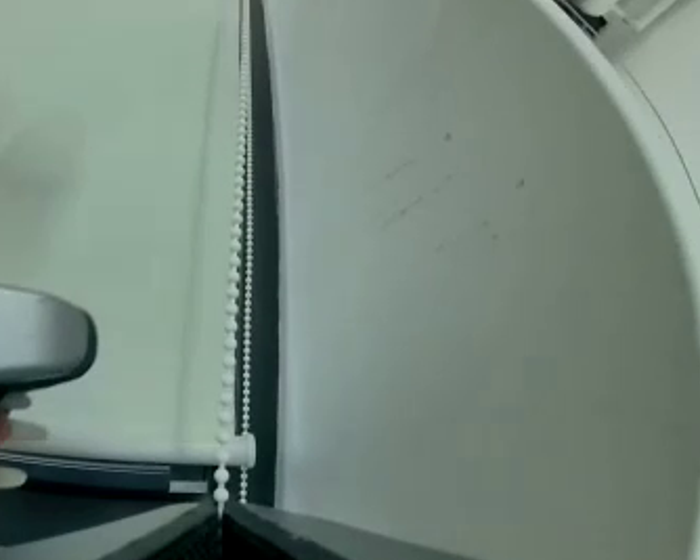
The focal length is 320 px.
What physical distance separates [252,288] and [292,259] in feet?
0.131

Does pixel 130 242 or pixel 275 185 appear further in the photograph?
pixel 275 185

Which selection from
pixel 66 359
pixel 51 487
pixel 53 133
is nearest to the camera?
pixel 66 359

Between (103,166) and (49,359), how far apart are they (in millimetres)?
237

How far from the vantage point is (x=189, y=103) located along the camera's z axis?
276 millimetres

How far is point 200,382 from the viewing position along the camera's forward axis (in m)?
0.192

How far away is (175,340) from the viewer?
193mm

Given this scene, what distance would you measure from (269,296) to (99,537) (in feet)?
0.707

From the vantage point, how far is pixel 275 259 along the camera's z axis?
270mm

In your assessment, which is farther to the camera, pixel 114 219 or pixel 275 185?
pixel 275 185

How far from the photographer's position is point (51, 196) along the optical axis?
183mm

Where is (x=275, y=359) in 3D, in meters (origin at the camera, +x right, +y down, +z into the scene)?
(-0.056, 0.061, 0.238)

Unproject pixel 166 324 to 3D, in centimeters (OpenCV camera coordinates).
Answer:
(-12.6, 2.7, 19.4)

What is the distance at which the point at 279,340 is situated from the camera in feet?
0.806

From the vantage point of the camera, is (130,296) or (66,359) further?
(130,296)

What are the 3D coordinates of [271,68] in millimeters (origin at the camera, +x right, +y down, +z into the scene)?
(-76, -263, 365)

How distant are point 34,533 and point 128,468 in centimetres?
11.6

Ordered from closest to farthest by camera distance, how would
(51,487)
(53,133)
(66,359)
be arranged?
(66,359) → (51,487) → (53,133)

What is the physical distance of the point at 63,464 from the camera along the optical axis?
0.489 feet

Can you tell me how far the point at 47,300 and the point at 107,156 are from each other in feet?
0.767

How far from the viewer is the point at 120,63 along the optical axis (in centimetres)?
26.3

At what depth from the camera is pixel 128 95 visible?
251mm

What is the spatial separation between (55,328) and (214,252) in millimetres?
179
